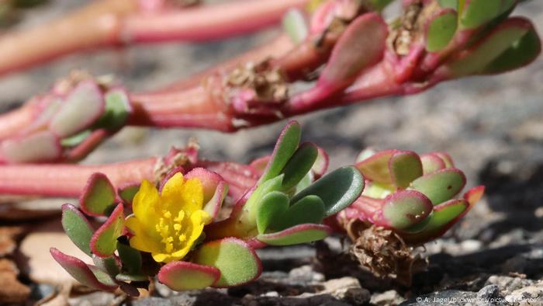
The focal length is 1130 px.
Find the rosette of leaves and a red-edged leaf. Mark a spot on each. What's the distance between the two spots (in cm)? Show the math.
Rosette of leaves: pixel (139, 262), depth ≈ 14.7 cm
Red-edged leaf: pixel (296, 234), depth ≈ 13.9 cm
Gap in the image plane ≈ 2.1 cm
Depth gap = 14.7 - 13.9 = 0.8 cm
Straight-line distance = √(gap in the image plane² + depth gap²) = √(2.1² + 0.8²) = 2.2 cm
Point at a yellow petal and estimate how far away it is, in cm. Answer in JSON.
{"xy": [146, 204], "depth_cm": 14.6}
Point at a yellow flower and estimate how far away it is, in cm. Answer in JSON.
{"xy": [167, 218], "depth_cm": 14.7}
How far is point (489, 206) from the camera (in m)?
0.201
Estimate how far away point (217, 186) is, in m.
0.146
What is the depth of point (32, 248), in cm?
17.8
